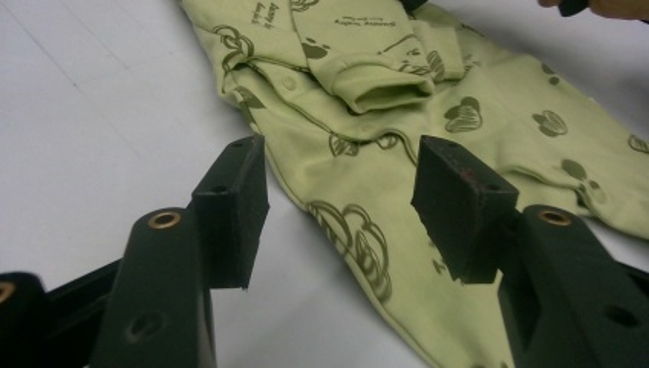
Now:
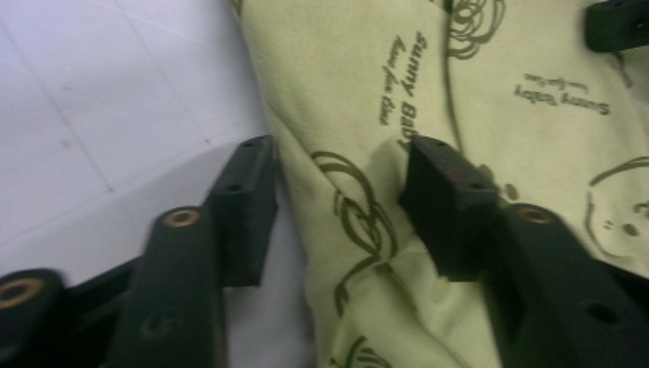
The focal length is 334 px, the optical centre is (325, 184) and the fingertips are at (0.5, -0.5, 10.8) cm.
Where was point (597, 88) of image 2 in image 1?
[389, 18]
